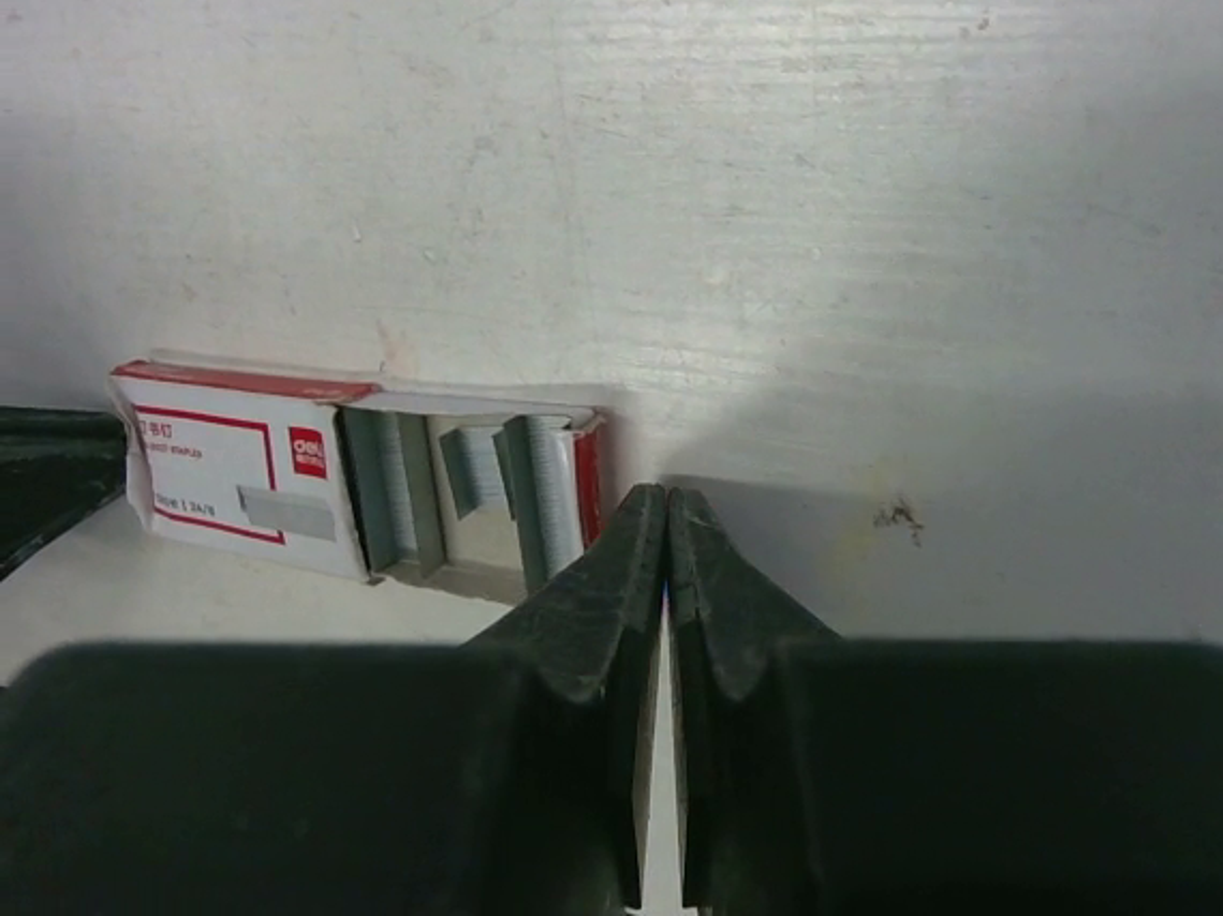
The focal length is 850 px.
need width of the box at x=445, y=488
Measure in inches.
1.6 in

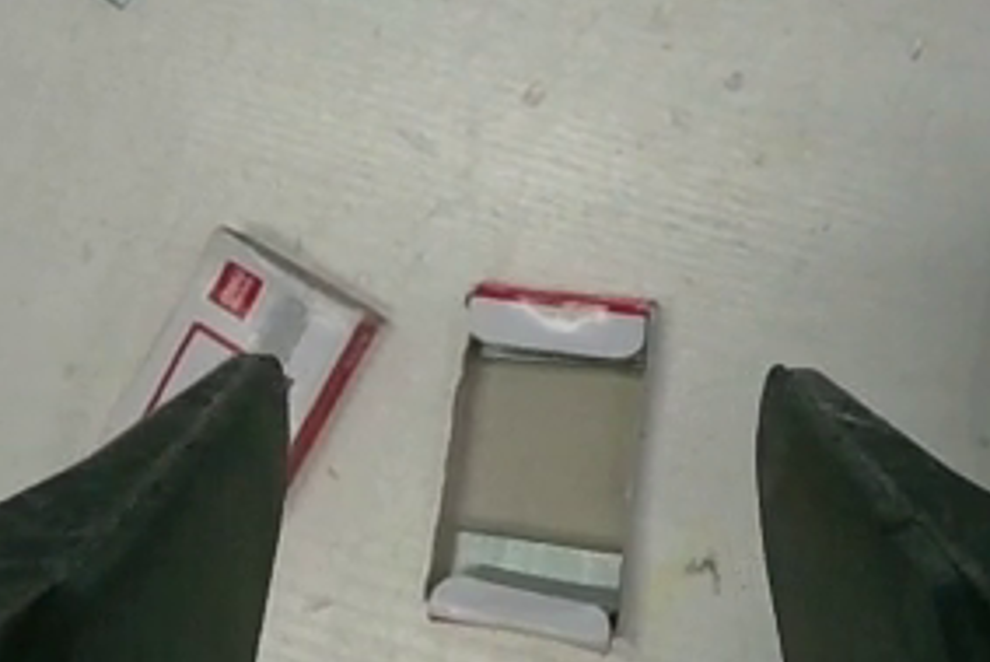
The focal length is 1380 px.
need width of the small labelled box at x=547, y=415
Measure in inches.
1.5 in

